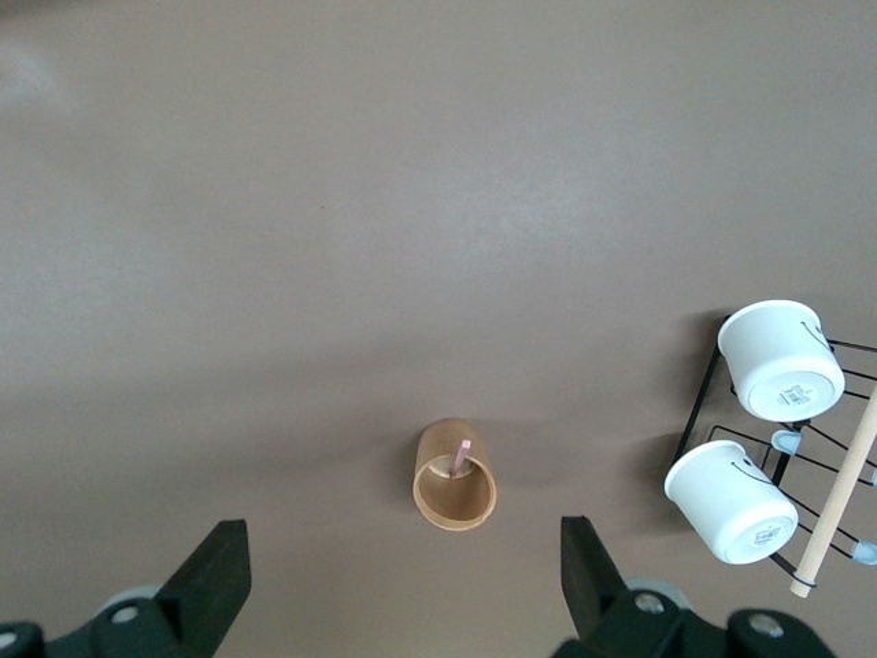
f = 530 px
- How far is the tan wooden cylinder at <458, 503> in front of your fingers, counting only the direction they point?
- Something like 15.0 inches.
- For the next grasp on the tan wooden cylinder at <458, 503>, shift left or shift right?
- I'd say right.
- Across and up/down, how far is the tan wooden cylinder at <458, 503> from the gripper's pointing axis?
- The gripper should go 1.3 inches right and 6.6 inches down.
